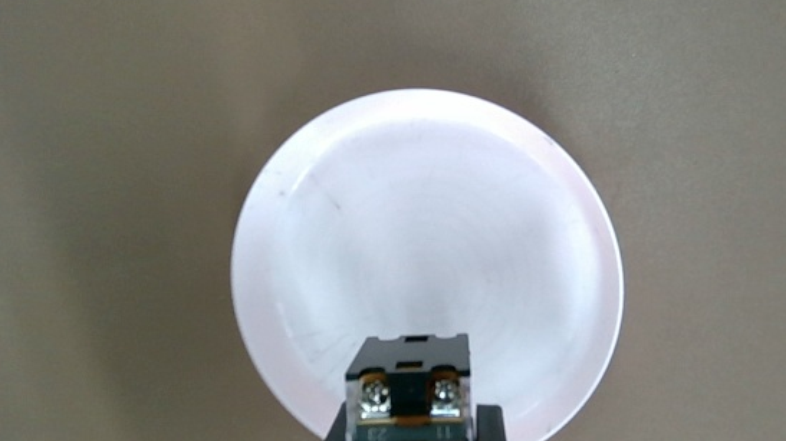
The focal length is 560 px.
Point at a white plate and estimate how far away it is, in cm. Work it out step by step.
Pixel: (415, 211)
Edges: (233, 249), (622, 286)
Size in pixels = √((622 - 233)² + (286 - 249)²) = 391 px
Real size ≈ 18.5 cm
Depth = focal length · real size / size in pixels = 560 · 18.5 / 391 = 26.5 cm
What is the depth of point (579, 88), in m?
0.251
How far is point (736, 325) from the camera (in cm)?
26.1
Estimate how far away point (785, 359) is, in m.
0.261
